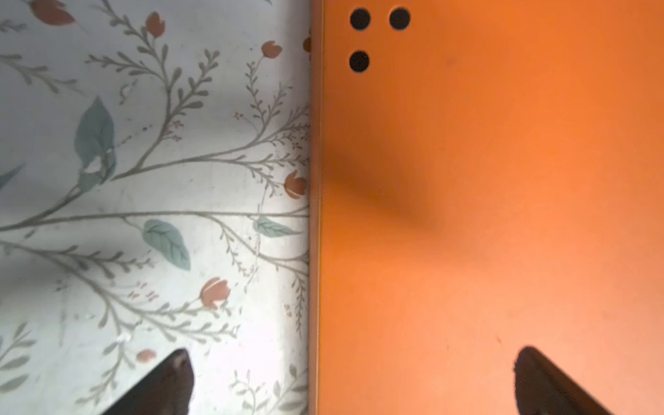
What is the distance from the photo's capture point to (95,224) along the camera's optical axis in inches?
4.64

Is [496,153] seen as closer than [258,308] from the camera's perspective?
Yes

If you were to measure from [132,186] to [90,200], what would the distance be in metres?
0.01

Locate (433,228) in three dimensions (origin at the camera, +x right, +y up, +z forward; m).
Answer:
(0.040, -0.007, 0.127)

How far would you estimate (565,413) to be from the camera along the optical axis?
73 millimetres

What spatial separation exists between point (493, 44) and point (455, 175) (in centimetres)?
5.2

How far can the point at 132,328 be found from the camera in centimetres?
12.9

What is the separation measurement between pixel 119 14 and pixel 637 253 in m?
0.21

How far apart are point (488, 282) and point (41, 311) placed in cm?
15.6

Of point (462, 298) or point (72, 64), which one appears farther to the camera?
point (462, 298)

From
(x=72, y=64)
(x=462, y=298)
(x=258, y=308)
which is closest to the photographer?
(x=72, y=64)

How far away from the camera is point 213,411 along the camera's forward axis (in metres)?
0.15

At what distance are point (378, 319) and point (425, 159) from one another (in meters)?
0.06

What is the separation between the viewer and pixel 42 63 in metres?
0.10

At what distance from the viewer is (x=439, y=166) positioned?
0.12 meters

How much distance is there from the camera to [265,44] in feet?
0.44

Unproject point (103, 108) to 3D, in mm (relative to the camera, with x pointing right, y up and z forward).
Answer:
(-76, 32, 113)

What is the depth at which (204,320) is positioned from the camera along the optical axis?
0.14 meters

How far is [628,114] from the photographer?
12.4 centimetres

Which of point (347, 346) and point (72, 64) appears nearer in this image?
point (72, 64)

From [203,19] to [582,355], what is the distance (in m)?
0.20

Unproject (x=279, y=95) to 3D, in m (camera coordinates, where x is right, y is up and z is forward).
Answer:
(-0.022, 0.046, 0.140)

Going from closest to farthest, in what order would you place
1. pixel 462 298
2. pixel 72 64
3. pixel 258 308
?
pixel 72 64
pixel 462 298
pixel 258 308
